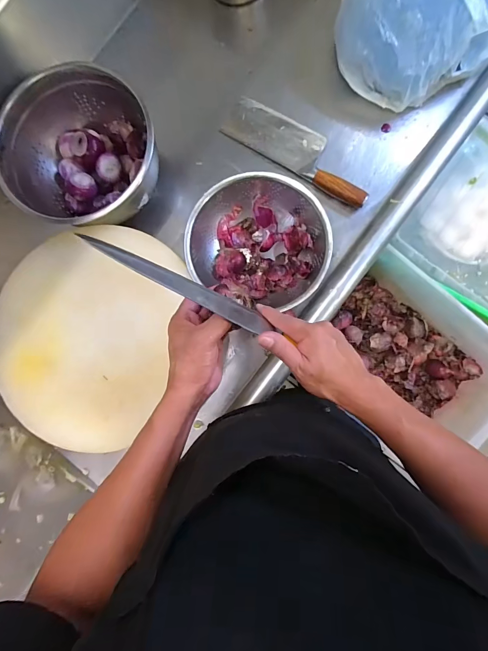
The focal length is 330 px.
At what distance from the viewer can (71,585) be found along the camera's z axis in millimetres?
309

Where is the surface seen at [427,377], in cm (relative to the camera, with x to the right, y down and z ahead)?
(43.6, 12.3, 78.3)

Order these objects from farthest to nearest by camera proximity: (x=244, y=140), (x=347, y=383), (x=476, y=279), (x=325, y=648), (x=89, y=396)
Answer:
(x=476, y=279), (x=244, y=140), (x=89, y=396), (x=347, y=383), (x=325, y=648)

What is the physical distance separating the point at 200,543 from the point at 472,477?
9.97 inches

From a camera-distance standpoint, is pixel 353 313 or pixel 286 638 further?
pixel 353 313

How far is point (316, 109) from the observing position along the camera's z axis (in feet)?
2.064

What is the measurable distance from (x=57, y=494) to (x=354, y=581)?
2.025ft

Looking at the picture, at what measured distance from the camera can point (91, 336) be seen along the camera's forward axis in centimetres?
56.7

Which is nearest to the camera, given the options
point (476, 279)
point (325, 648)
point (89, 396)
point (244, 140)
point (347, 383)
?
point (325, 648)

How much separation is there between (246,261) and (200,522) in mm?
449

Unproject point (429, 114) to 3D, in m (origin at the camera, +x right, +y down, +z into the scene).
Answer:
(0.340, -0.386, 0.592)

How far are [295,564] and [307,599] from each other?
0.062 feet

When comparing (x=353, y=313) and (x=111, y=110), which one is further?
(x=353, y=313)

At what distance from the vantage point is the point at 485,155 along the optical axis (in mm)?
688

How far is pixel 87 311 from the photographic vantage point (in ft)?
1.862

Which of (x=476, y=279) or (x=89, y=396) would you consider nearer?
(x=89, y=396)

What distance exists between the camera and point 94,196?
59.3cm

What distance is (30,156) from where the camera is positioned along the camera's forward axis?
1.933 feet

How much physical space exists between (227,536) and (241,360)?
1.326 feet

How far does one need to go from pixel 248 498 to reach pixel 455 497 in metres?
0.206

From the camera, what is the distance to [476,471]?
1.001ft

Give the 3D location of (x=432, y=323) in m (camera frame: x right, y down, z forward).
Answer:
(0.450, -0.005, 0.783)

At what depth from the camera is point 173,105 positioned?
77.6 centimetres
